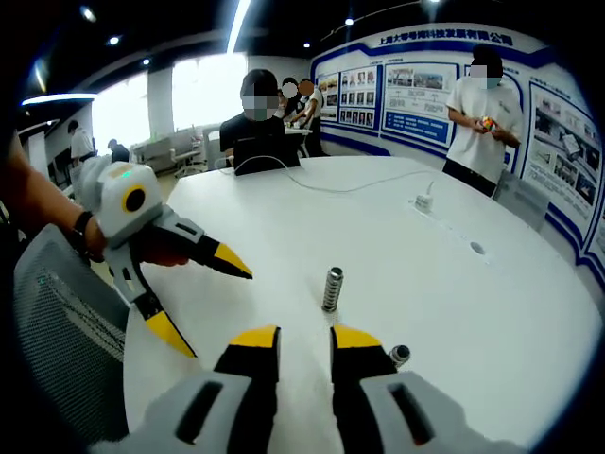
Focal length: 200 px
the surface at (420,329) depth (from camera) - 0.176m
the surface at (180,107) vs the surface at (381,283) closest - the surface at (381,283)
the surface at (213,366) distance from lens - 0.141m
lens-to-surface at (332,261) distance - 0.273m
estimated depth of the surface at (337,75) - 2.936m
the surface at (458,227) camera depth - 0.363m
